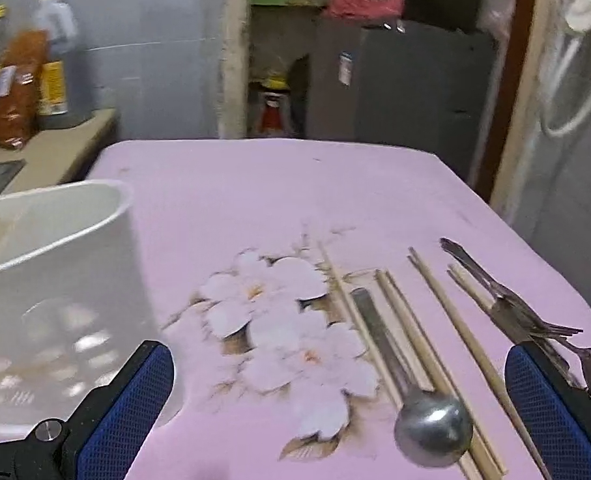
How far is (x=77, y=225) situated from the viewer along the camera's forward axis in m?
0.190

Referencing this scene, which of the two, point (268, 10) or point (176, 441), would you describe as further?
point (268, 10)

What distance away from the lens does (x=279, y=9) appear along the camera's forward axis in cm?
172.8

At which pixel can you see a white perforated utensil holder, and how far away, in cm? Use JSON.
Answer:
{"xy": [8, 288], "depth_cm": 12.9}

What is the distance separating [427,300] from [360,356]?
7.9 centimetres

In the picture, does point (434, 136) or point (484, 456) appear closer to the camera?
point (484, 456)

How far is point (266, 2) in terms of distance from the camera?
158.5 centimetres

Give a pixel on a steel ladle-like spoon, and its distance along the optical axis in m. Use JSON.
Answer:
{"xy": [429, 421], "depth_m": 0.196}

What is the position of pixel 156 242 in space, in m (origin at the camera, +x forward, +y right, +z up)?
(0.347, -0.126, -0.003)

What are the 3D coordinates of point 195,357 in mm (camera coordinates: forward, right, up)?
(247, -66, -76)

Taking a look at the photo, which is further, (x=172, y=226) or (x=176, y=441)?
(x=172, y=226)

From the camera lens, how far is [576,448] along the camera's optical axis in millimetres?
59

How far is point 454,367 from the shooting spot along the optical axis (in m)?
0.244

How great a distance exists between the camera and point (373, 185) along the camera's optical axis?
447 millimetres

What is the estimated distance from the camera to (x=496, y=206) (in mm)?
1004

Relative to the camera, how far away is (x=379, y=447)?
7.83 inches

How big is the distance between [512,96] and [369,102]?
0.425m

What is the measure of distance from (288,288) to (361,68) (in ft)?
3.082

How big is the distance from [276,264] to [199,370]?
0.384 ft
